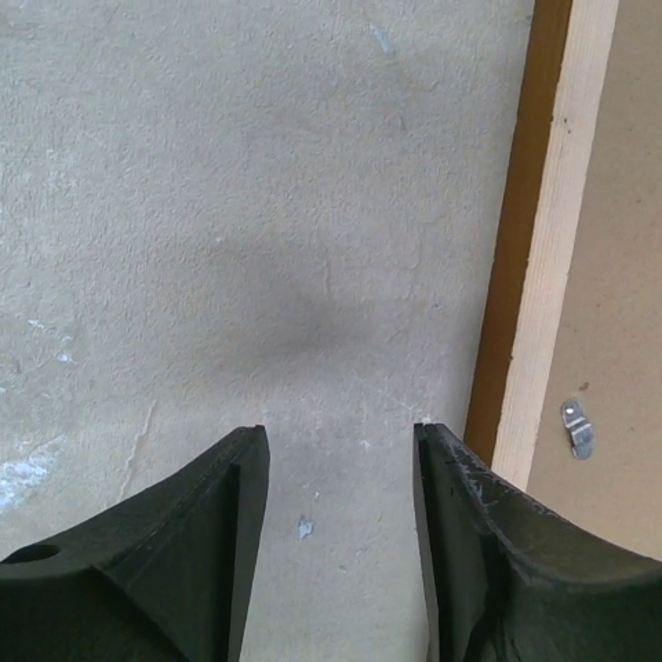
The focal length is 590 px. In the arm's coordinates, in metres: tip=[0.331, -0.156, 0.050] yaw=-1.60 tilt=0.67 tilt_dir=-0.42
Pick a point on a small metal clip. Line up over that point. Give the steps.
Small metal clip: at (577, 424)
Going straight down, the gripper lands at: (312, 392)
Gap right in the picture: about 0.099 m
Gap up in the picture: about -0.020 m
Picture right, in the arm's axes = (cos(yaw), sin(yaw)) = (cos(-1.60), sin(-1.60)) = (-0.029, -1.000)
Picture up, in the arm's axes = (-sin(yaw), cos(yaw)) = (1.000, -0.029)
Move = gap right * picture right + gap up * picture up = 0.099 * (-0.029, -1.000) + (-0.020) * (1.000, -0.029) = (-0.023, -0.098) m
Target = tip + move = (0.331, -0.156) + (-0.023, -0.098) = (0.308, -0.254) m
Length of the move = sqrt((-0.023)^2 + (-0.098)^2) = 0.101 m
Lined up before moving (within 0.02 m)? 0.101 >= 0.02, so no
